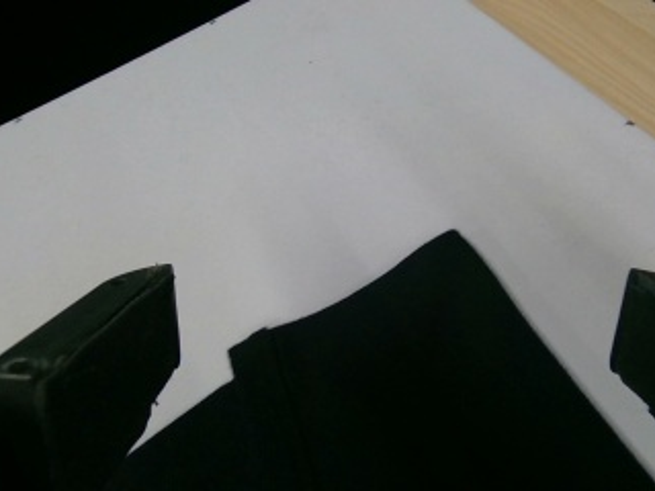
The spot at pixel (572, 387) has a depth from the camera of 14.2 centimeters.
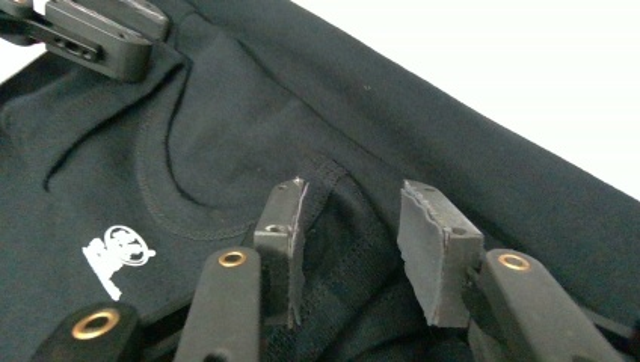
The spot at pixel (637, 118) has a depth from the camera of 13.7 centimeters.
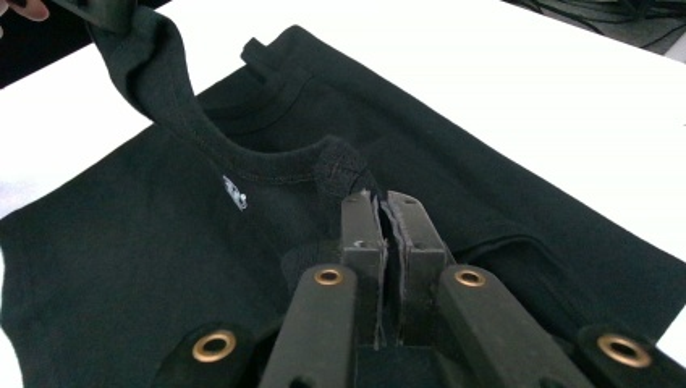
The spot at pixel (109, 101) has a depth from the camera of 36.5 centimeters.
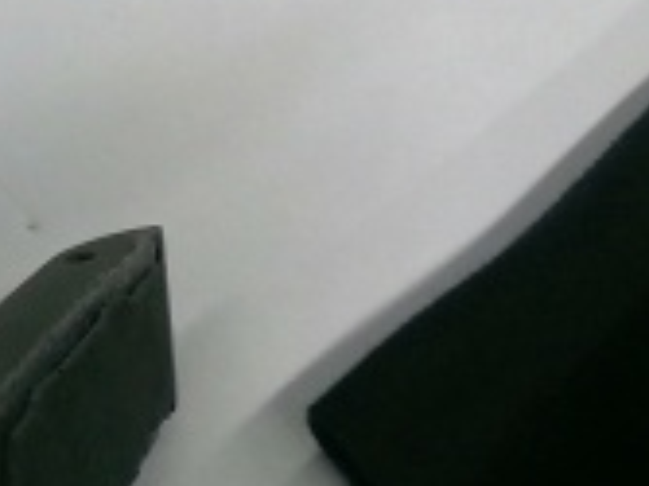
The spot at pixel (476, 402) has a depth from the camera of 10.1 centimeters.
